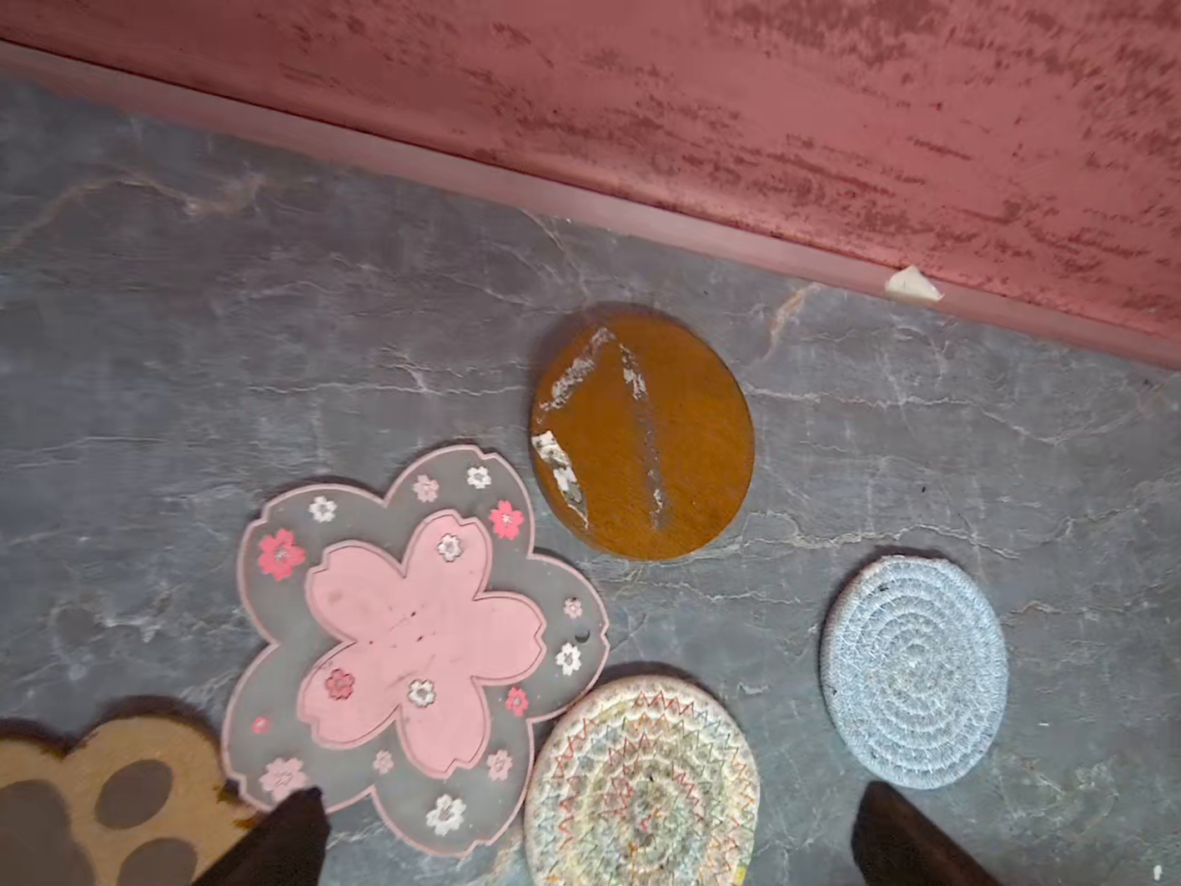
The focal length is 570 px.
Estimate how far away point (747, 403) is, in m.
0.294
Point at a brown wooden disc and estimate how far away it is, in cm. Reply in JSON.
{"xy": [637, 415], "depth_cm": 26.6}
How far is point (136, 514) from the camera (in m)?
0.221
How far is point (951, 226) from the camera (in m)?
0.310
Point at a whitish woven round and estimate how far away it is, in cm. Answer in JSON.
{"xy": [643, 783], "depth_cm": 24.7}
